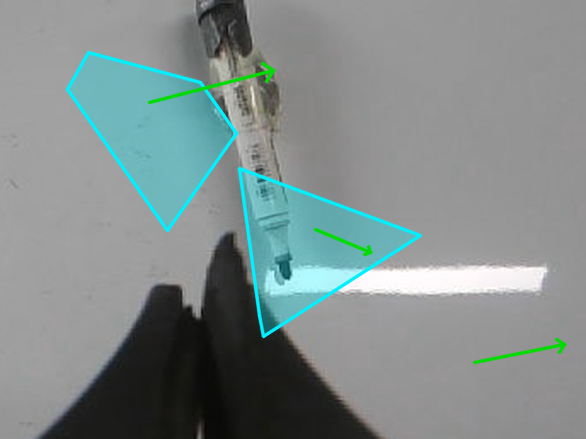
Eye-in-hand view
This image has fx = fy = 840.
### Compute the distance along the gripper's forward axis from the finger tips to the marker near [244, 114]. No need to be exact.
0.23 m.

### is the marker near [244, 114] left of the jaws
Nope.

